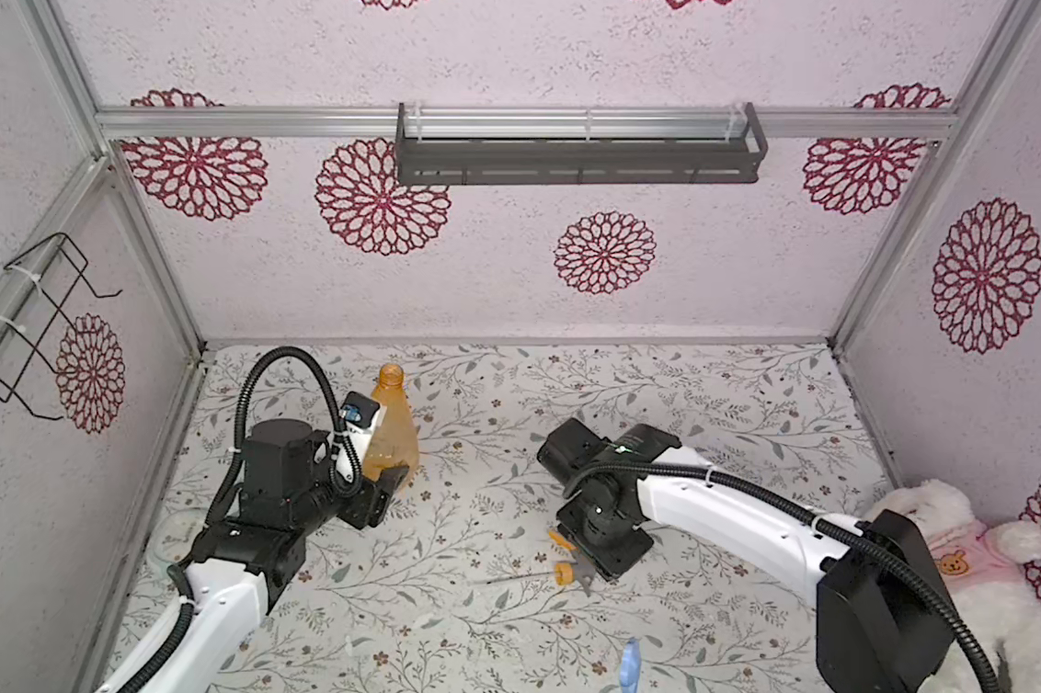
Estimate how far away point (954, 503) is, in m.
0.913
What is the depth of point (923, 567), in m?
0.495
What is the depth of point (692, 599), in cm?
93.0
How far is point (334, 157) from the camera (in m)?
1.004
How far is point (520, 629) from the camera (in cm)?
90.3
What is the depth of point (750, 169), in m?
0.908
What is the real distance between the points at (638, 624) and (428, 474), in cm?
37.9
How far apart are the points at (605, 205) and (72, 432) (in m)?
0.844
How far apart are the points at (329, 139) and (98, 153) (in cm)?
31.9
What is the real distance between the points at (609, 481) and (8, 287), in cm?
70.7
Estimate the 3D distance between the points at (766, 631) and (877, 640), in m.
0.470
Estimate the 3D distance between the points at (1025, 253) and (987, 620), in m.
0.463
